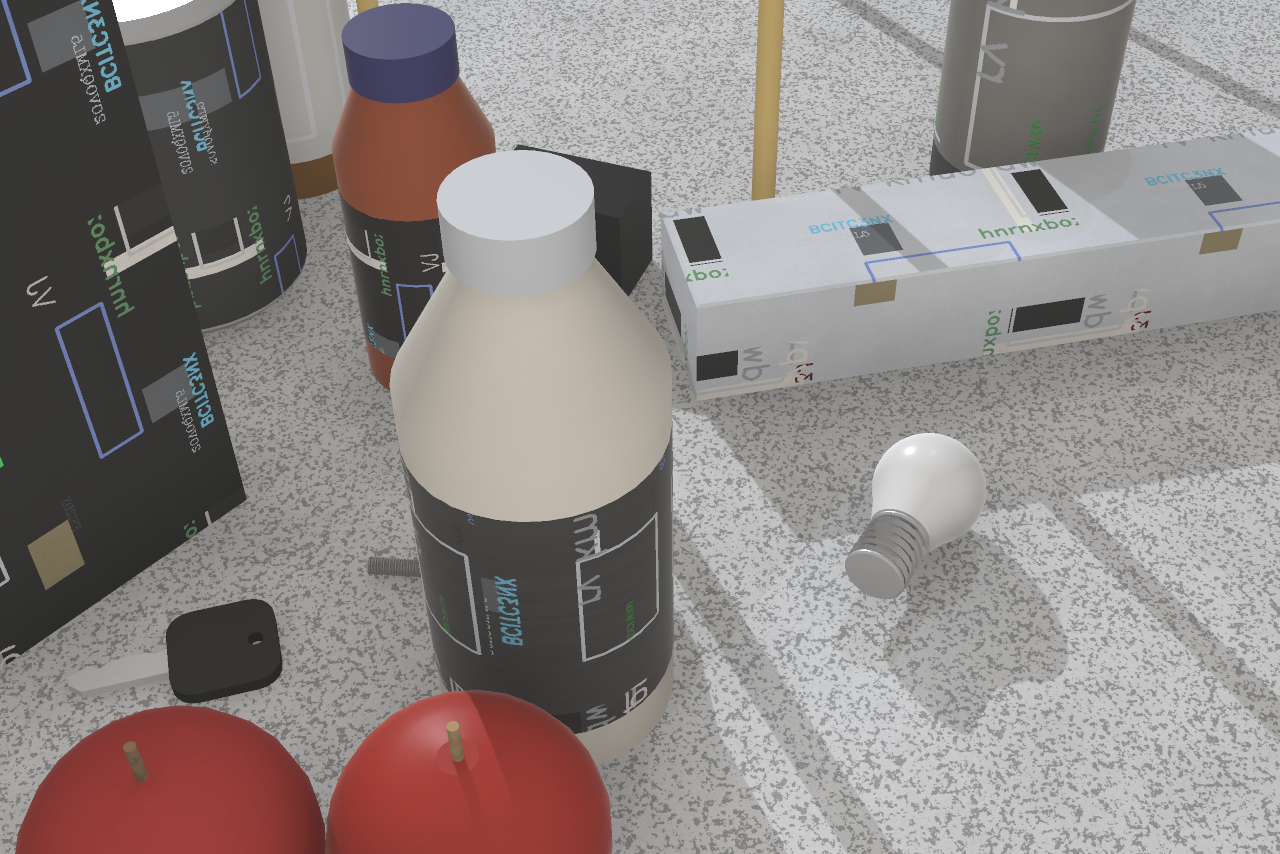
farthest of the bulb at (915, 510) and the surface at (593, 25) - the surface at (593, 25)
farthest of the bottle at (400, 162) and the surface at (445, 788) - the bottle at (400, 162)
farthest of the surface at (12, 503) and the box at (972, 263) - the box at (972, 263)
farthest of the surface at (72, 343) and the surface at (389, 265) - the surface at (389, 265)
true distance the bulb at (915, 510) to the box at (972, 263) - 9.2 centimeters
viewer distance to the surface at (238, 491) - 44.4 centimeters
measured depth of the surface at (813, 557) - 42.9 centimeters
